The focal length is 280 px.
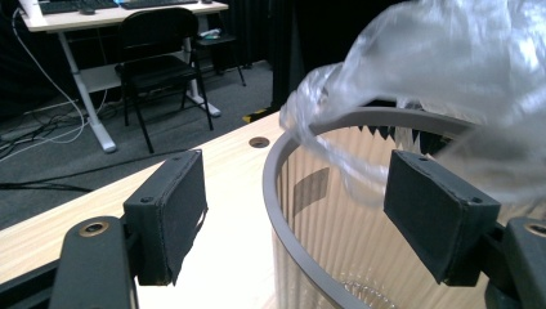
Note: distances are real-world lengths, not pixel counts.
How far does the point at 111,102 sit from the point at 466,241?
2.491 m

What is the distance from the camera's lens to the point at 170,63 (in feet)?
5.816

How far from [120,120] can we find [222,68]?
1139mm

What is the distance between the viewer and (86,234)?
0.061 metres

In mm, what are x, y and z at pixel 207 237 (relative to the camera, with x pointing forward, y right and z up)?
(446, -104, -132)

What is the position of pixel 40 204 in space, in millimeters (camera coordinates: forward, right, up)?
(1364, -1144, -243)

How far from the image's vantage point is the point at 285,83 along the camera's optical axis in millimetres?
1769

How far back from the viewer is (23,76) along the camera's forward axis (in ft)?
5.758

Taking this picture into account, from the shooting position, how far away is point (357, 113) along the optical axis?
25.2 cm

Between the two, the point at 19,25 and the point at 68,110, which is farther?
the point at 68,110

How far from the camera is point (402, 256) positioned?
0.892 ft

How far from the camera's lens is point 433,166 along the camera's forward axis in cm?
9.0

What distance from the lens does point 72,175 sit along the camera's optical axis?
153.2 cm

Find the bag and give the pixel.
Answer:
(451, 63)

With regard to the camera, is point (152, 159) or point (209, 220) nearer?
point (209, 220)

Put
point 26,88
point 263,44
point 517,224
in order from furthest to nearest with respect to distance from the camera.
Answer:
point 263,44
point 26,88
point 517,224

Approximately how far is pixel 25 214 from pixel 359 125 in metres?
1.661

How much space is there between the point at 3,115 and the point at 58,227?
1.947m
